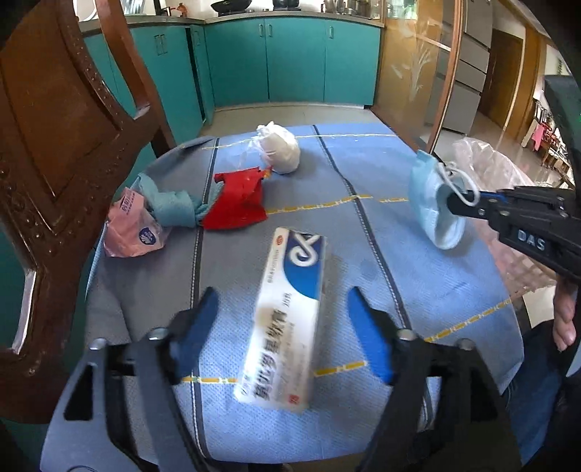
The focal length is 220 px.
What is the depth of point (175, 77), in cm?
78.7
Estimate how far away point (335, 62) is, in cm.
124.9
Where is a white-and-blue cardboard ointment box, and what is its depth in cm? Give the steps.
Position in the image: (287, 312)
Edges: (253, 312), (317, 326)
Span in the image = sqrt((317 - 253)^2 + (326 - 312)^2) = 66 px
True span ≈ 4.2 cm
Distance = focal length * true span / span in the image = 220 * 4.2 / 66 = 14.0 cm
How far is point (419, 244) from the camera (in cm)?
19.0
